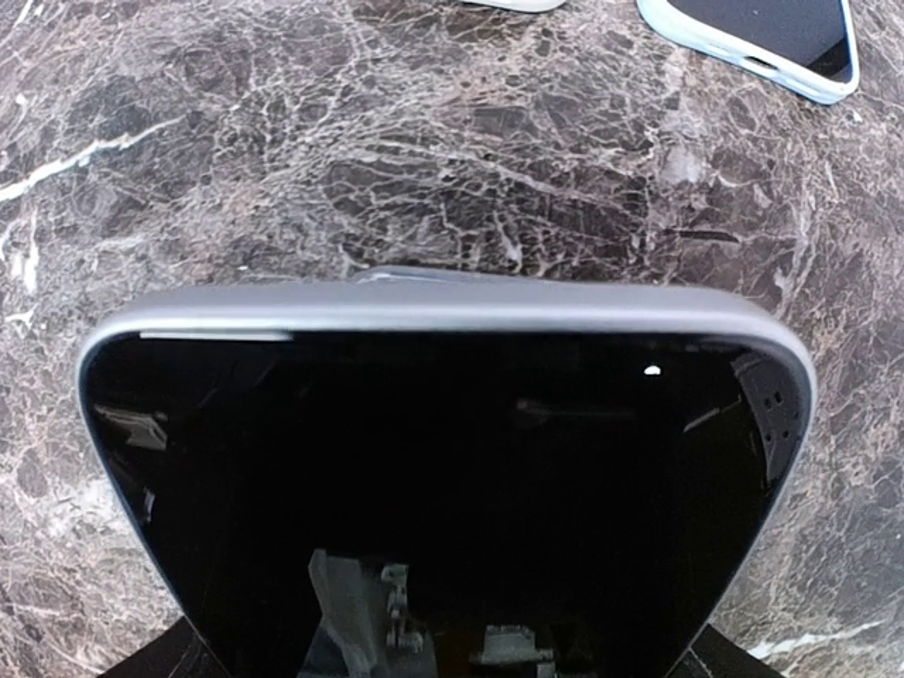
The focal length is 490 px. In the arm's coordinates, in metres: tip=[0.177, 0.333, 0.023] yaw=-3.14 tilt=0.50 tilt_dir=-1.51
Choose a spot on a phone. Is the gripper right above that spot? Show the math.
Phone: at (798, 43)
Where the gripper would land: (440, 586)
Gap right in the picture ≈ 0.105 m
Gap up in the picture ≈ 0.138 m
Picture right, in the arm's axes = (cos(yaw), sin(yaw)) = (cos(-3.14), sin(-3.14)) = (-1.000, -0.002)
Picture up, in the arm's axes = (-sin(yaw), cos(yaw)) = (0.002, -1.000)
Move = gap right · picture right + gap up · picture up = 0.105 · (-1.000, -0.002) + 0.138 · (0.002, -1.000) = (-0.105, -0.138) m
Target = tip + move = (0.177, 0.333) + (-0.105, -0.138) = (0.072, 0.195) m
Length of the move = √((-0.105)² + (-0.138)²) = 0.173 m
Lined up (within 0.02 m)? 0.173 ≥ 0.02, so no
